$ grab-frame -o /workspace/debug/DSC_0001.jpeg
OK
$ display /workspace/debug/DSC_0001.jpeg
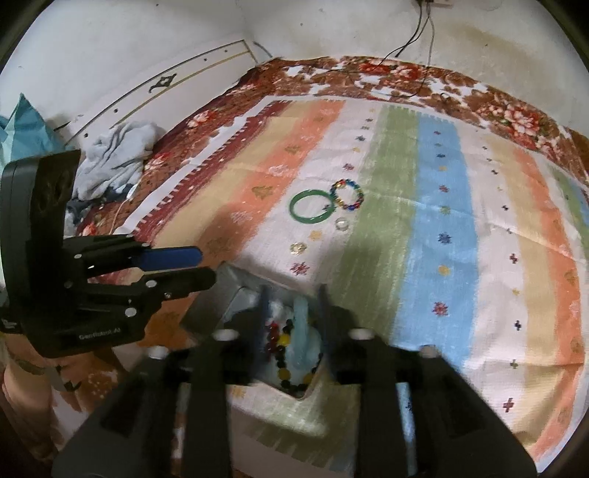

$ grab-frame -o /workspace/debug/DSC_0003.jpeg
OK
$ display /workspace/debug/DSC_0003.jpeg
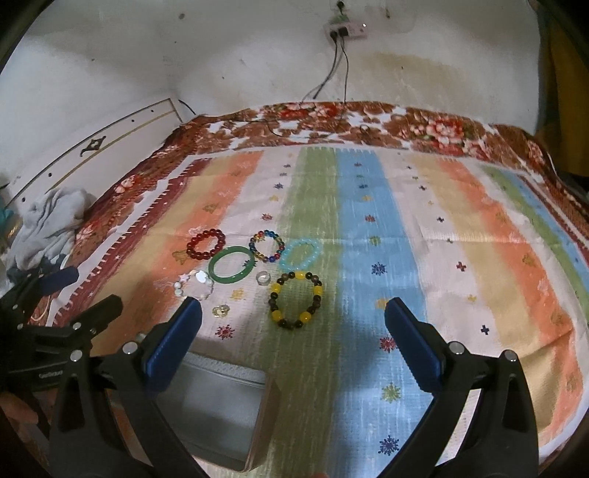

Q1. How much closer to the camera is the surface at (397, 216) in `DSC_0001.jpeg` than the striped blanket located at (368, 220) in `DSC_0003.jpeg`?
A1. 6.3 centimetres.

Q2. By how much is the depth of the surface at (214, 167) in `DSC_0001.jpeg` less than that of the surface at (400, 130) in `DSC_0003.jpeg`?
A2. 26.4 centimetres.

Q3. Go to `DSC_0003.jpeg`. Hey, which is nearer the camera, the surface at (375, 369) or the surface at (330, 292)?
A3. The surface at (375, 369).

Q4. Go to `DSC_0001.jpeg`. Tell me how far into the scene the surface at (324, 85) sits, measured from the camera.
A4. ~72.0 centimetres.

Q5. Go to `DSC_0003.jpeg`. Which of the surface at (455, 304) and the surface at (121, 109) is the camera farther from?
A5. The surface at (121, 109).

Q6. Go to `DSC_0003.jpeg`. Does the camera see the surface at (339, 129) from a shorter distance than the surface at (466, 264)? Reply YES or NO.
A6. NO.

